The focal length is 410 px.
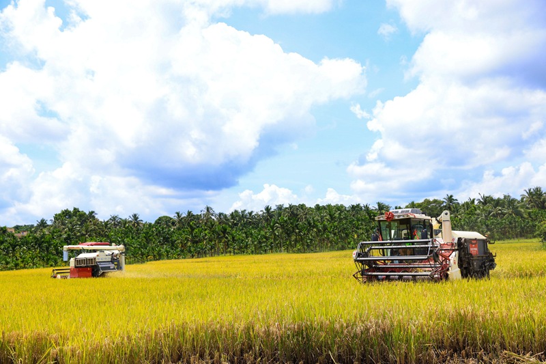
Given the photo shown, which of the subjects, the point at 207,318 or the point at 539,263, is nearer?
the point at 207,318

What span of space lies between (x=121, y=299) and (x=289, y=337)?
18.8ft

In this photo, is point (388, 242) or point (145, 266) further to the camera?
point (145, 266)

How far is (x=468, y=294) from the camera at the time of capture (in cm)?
789

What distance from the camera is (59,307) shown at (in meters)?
8.93

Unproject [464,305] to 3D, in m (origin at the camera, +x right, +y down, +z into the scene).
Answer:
(2.96, 1.91, 6.36)

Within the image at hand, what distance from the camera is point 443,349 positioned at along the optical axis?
5781mm

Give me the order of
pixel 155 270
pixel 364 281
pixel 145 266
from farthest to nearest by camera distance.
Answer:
pixel 145 266 → pixel 155 270 → pixel 364 281

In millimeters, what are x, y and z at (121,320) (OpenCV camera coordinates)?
(-2258, 2069, 6148)

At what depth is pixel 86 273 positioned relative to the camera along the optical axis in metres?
22.2

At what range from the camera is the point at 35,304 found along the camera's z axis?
379 inches

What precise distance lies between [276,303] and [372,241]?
751 cm

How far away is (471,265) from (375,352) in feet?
35.2

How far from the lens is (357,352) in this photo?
554 cm

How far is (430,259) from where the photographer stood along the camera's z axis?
39.9 ft

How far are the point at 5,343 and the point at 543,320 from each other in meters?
7.50

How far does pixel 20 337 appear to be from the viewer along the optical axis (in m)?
5.83

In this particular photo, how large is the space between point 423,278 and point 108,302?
885cm

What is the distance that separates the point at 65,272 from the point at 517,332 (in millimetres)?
24789

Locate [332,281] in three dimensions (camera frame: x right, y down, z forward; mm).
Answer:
(1982, 3285, 13664)

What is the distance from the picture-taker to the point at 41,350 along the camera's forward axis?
5648 millimetres

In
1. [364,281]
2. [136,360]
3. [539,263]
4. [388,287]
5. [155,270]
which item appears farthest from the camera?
[155,270]

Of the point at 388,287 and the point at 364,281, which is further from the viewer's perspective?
the point at 364,281
